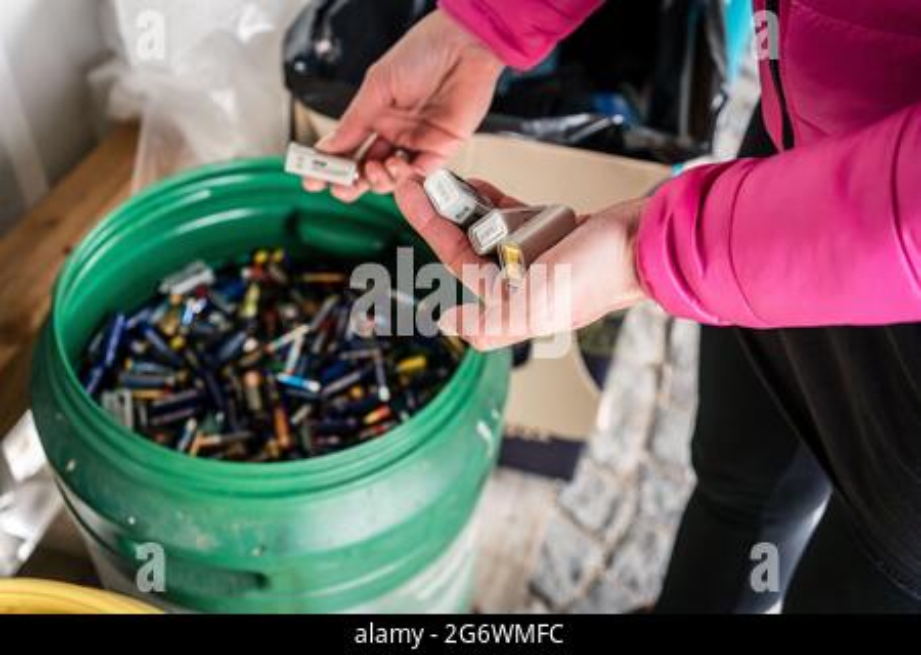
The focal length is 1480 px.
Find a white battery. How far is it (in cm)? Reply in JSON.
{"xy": [320, 166], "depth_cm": 124.3}
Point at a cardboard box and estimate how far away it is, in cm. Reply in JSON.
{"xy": [537, 185], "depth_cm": 138.5}
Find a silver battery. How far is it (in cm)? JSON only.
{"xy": [535, 240], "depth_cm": 104.8}
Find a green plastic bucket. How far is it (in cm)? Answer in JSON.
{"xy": [262, 508], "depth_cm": 117.2}
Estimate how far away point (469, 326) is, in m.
1.047
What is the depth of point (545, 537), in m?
1.698
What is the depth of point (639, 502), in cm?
173.5
